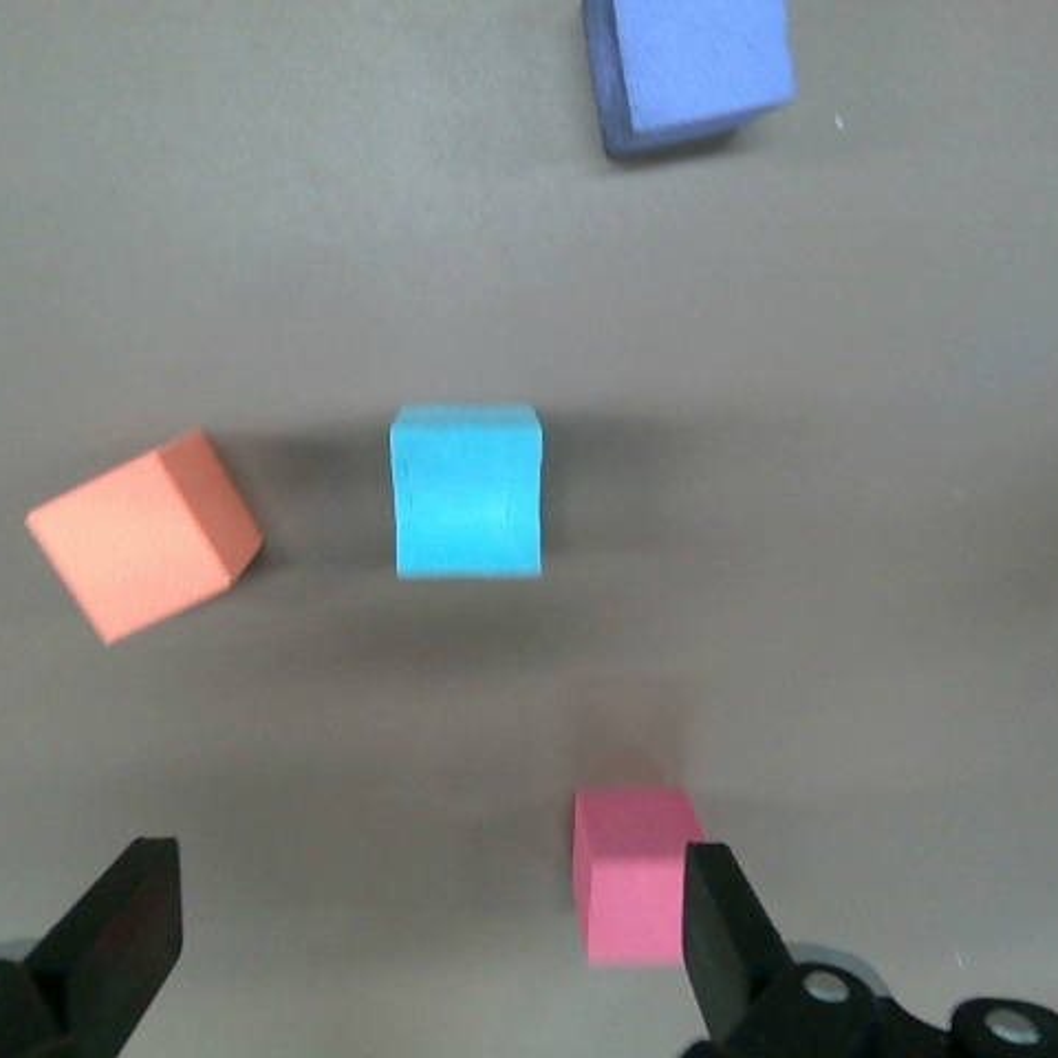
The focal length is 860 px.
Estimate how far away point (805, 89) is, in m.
0.35
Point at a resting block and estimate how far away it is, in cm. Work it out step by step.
Pixel: (157, 534)
Opposite edges: (65, 581), (238, 494)
Size in pixels = sqrt((238 - 65)^2 + (581 - 494)^2) = 194 px
Physical size: about 8.0 cm
Depth = focal length * physical size / size in pixels = 860 * 8.0 / 194 = 35.5 cm
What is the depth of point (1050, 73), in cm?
35.4
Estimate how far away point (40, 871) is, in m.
0.45
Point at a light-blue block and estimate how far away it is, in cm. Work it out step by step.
Pixel: (466, 461)
Opposite edges: (395, 491), (538, 491)
Size in pixels = 538 - 395 = 143 px
Physical size: about 5.6 cm
Depth = focal length * physical size / size in pixels = 860 * 5.6 / 143 = 33.7 cm
